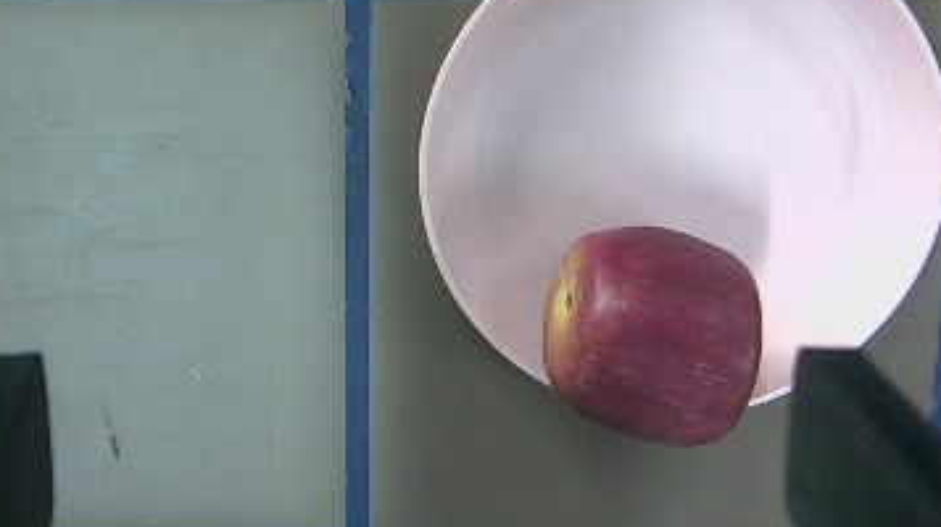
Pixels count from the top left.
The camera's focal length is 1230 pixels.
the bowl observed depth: 0.47 metres.
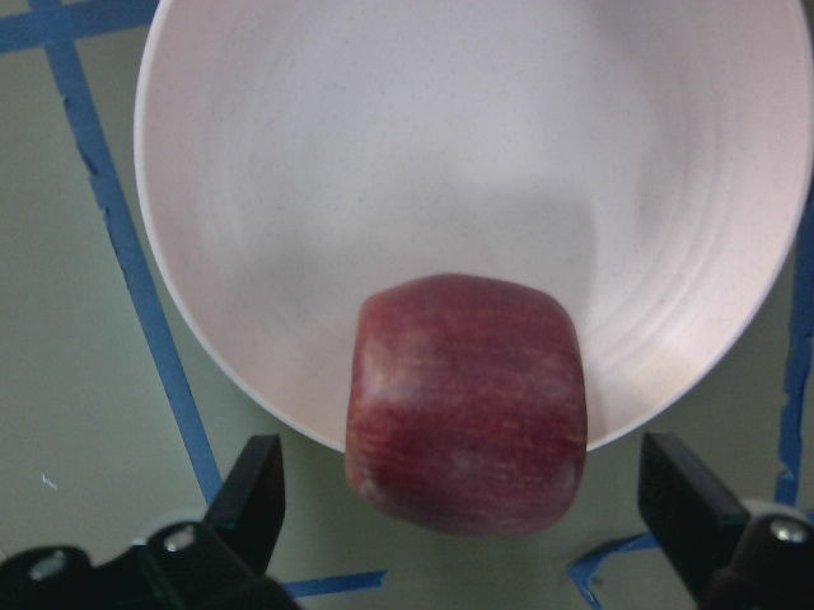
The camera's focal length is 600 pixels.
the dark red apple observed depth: 0.15 metres.
